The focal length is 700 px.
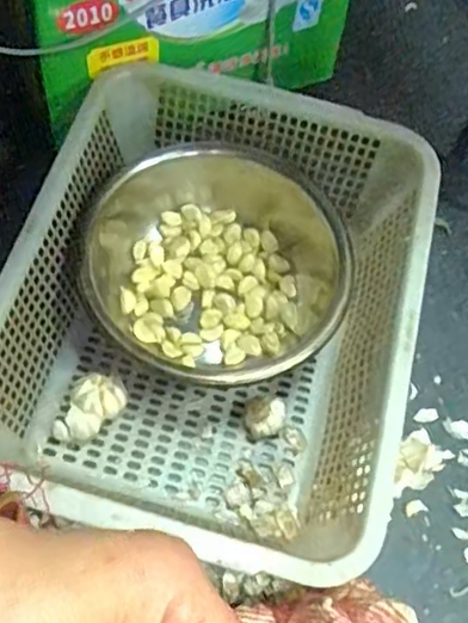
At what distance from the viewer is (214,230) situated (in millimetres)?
809

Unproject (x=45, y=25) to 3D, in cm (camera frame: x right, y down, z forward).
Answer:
(-18.8, -28.6, 69.3)

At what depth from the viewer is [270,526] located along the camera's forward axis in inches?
26.69

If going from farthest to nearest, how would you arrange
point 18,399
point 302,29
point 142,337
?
point 302,29 > point 142,337 > point 18,399

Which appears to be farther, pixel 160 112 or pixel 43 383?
pixel 160 112

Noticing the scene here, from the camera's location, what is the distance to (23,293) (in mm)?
646

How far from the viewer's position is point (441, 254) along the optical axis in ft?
2.771

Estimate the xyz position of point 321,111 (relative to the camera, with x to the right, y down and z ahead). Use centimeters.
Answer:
(9.3, -21.4, 76.1)

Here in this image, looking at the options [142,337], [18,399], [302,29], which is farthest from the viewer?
[302,29]

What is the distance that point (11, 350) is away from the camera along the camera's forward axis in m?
0.643

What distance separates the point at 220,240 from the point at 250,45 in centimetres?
23.3

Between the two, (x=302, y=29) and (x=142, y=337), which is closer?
(x=142, y=337)

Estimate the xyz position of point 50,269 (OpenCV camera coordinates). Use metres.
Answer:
(-0.182, -0.042, 0.688)

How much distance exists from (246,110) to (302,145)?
7.4 cm

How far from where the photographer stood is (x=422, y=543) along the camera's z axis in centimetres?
69.9

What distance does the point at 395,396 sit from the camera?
0.621 metres

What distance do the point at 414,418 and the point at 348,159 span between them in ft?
0.952

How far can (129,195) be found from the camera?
832 millimetres

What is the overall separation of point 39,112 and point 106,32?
0.131 meters

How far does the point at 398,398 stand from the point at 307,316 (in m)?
0.180

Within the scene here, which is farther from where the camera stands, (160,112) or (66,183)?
(160,112)

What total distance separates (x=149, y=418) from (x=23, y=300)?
0.179 metres

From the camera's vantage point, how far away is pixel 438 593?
680 mm
